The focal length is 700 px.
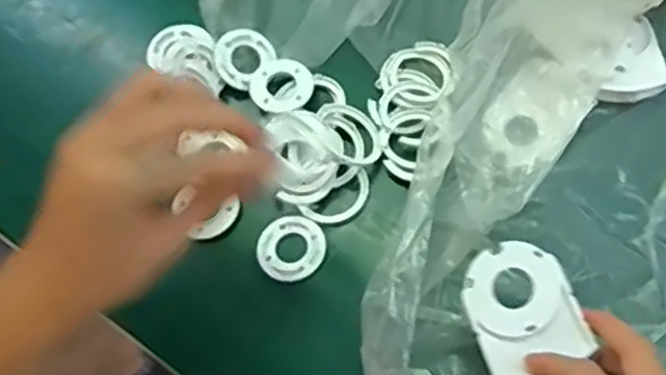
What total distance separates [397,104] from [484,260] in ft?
0.484

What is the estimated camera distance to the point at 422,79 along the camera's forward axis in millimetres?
501

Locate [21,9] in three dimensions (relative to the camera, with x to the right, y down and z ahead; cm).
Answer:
(-24.2, -14.1, 59.3)

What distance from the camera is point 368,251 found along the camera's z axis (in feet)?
1.557

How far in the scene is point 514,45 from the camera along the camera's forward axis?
0.456 m

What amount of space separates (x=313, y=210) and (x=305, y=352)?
9.7cm

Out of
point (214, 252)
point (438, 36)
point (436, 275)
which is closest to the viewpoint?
point (436, 275)

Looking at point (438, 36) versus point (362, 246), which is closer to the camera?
point (362, 246)

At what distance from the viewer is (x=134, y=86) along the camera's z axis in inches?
13.61

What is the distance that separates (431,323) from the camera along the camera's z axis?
1.372ft

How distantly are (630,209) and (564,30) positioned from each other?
13.0 cm

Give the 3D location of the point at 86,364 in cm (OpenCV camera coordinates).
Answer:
(-38.4, 28.1, 117.6)

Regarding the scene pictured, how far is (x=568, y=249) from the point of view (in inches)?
16.50

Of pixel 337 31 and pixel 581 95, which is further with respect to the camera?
pixel 337 31

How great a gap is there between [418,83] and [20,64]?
0.301m

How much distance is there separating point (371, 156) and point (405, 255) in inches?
3.47

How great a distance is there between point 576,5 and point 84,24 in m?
0.376

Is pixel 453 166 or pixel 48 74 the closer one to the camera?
pixel 453 166

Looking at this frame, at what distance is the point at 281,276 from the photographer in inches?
18.14

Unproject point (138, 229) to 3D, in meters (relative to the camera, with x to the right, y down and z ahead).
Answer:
(-0.089, 0.019, 0.343)

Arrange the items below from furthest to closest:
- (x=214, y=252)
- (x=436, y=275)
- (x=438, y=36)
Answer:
1. (x=438, y=36)
2. (x=214, y=252)
3. (x=436, y=275)

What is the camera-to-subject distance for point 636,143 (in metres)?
0.462

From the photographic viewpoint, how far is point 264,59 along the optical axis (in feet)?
1.713
